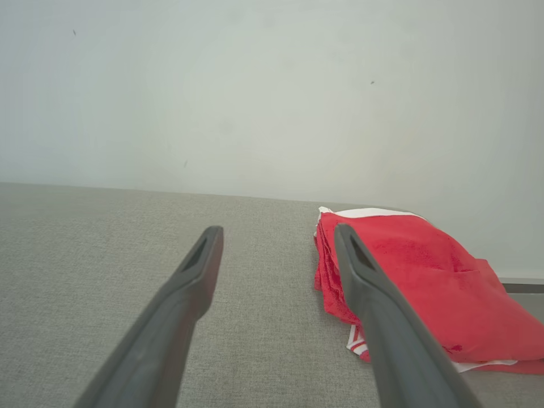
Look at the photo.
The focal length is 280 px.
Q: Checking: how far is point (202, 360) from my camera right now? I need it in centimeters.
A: 21.8
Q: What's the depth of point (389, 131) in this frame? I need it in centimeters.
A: 59.5
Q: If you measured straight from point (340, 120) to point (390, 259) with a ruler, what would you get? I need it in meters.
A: 0.392
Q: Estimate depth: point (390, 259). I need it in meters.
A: 0.271
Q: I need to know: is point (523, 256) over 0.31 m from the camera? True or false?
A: True
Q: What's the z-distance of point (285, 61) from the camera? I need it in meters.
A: 0.547
